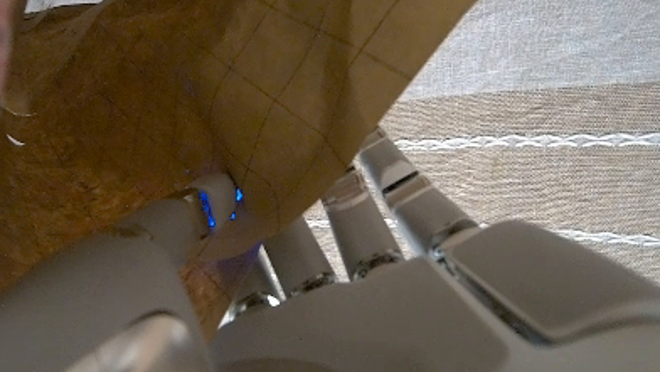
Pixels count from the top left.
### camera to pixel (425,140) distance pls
49.4 cm

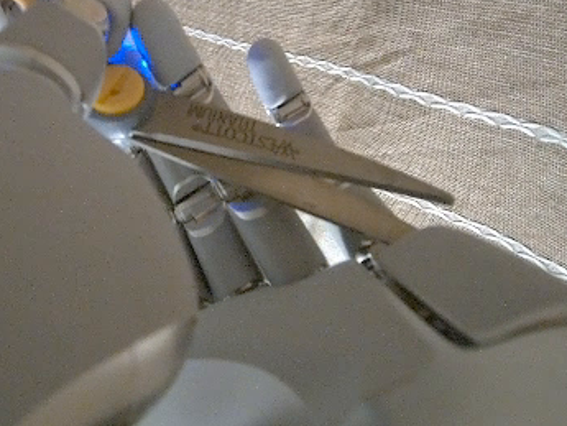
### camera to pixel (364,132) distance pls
46.5 cm

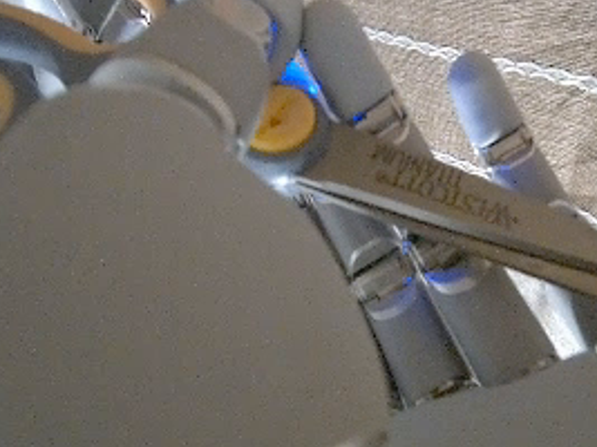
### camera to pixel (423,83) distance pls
54.3 cm

